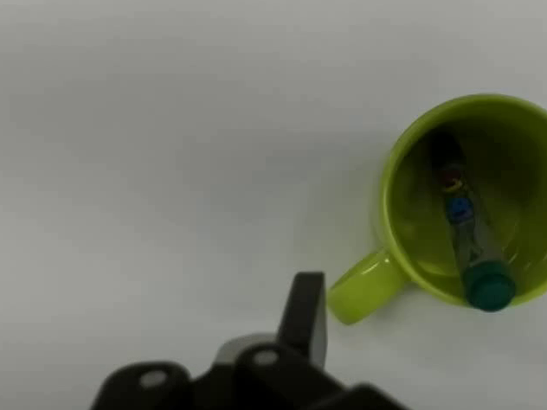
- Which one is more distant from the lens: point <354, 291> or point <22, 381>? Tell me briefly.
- It would be point <22, 381>.
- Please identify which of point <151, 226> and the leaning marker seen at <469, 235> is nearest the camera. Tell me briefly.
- The leaning marker seen at <469, 235> is closer to the camera.
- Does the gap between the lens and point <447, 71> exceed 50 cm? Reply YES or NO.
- NO
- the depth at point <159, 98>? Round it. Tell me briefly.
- Roughly 34 cm from the viewpoint.
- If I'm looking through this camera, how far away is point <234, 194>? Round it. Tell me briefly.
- Around 34 cm.
